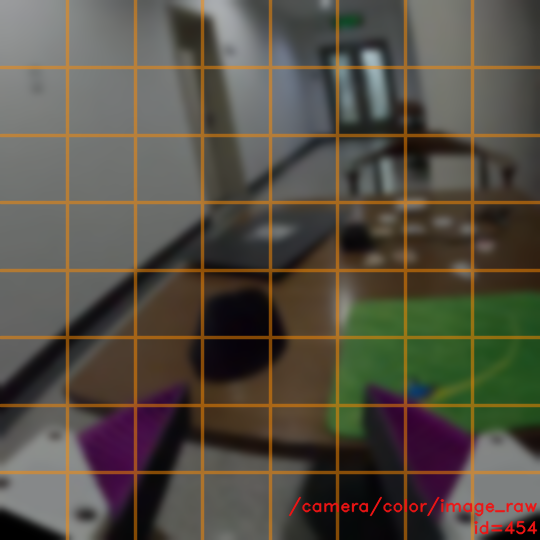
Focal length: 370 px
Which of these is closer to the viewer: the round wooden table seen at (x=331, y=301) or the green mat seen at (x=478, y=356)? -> green mat
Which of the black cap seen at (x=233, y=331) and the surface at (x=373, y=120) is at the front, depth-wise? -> black cap seen at (x=233, y=331)
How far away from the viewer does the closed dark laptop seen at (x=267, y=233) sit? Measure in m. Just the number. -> 0.708
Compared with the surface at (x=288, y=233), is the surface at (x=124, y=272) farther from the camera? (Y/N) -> Y
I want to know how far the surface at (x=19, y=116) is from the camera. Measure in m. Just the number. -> 1.394
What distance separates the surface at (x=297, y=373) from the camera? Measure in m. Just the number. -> 0.360
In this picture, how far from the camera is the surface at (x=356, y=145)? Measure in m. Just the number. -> 6.117
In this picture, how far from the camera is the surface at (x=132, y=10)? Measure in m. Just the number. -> 2.023
